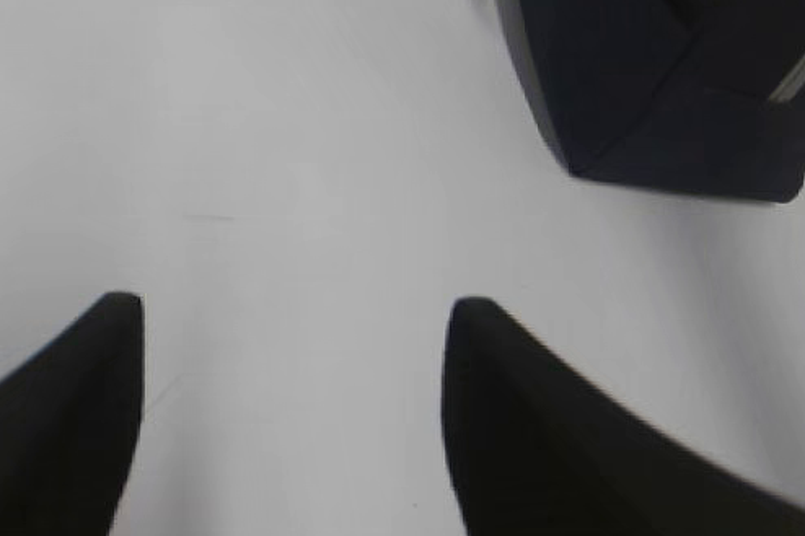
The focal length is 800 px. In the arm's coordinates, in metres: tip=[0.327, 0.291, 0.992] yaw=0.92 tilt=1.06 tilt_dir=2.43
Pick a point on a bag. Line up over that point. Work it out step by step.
Bag: pixel (678, 26)
Spot straight below the gripper: below the image
Offset right in the image ≈ 0.214 m
Offset up in the image ≈ 0.271 m
Image right, in the arm's axes = (cos(yaw), sin(yaw)) = (cos(0.92), sin(0.92)) = (0.606, 0.796)
Image up, in the arm's axes = (-sin(yaw), cos(yaw)) = (-0.796, 0.606)
Move = offset right × image right + offset up × image up = 0.214 × (0.606, 0.796) + 0.271 × (-0.796, 0.606) = (-0.086, 0.335) m
Goal = tip + move = (0.327, 0.291) + (-0.086, 0.335) = (0.241, 0.626) m
Distance to move = √((-0.086)² + 0.335²) = 0.346 m
Lined up before the move (within 0.02 m)? 0.346 ≥ 0.02, so no
